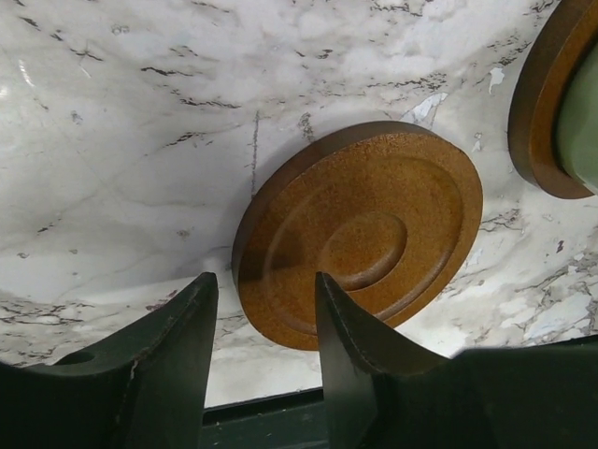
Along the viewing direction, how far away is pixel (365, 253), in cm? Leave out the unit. 17.0
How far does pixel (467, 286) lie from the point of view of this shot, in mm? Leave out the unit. 226
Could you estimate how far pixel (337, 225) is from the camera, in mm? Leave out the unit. 155
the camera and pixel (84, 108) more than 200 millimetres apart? No.
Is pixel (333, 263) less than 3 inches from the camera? No.
